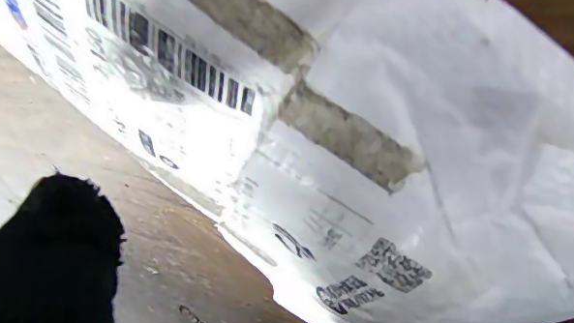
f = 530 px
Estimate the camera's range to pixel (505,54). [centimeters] approx. 8.7 cm
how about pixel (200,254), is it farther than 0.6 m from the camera no
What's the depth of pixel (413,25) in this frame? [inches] approx. 3.6 in
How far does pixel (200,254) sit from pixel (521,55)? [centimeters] approx. 19.8 cm
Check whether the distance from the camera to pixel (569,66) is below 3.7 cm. no
